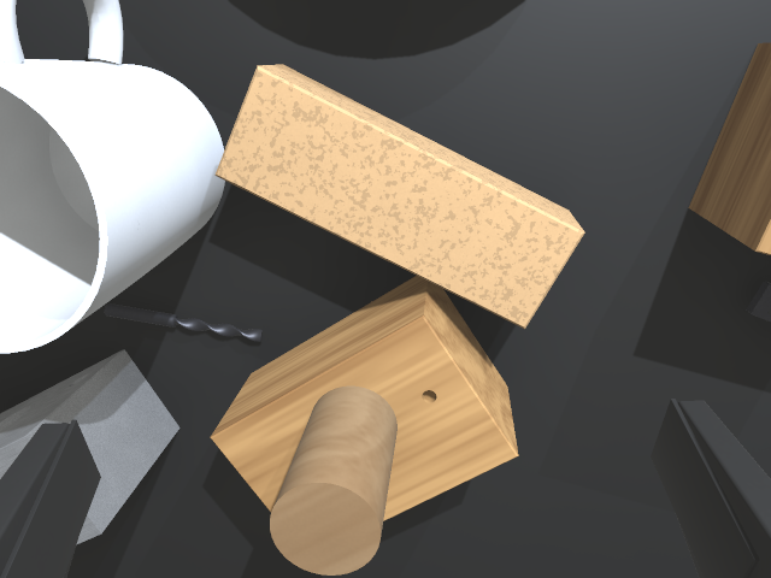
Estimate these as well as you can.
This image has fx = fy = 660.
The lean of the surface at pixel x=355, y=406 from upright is 0°.
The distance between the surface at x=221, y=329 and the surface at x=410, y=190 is 10 cm.
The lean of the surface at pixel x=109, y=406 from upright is 0°.
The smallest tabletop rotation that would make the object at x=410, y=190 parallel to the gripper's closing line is 27°.
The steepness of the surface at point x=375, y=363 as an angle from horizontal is 0°.
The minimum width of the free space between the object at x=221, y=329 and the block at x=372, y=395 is 1 cm.
